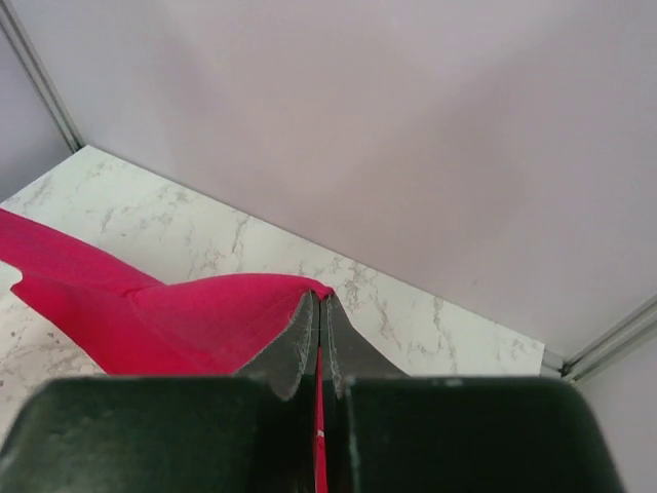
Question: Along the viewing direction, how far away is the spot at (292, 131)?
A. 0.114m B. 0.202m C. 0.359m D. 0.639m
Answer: D. 0.639m

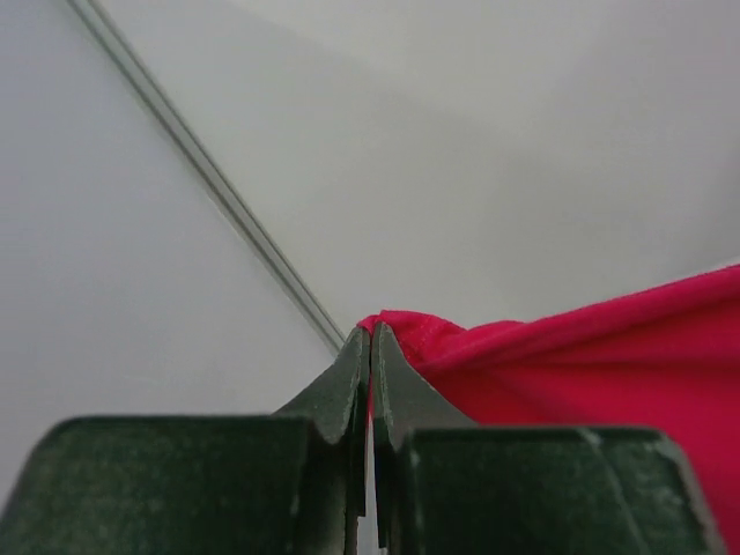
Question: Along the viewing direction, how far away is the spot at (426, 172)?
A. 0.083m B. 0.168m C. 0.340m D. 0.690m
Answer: D. 0.690m

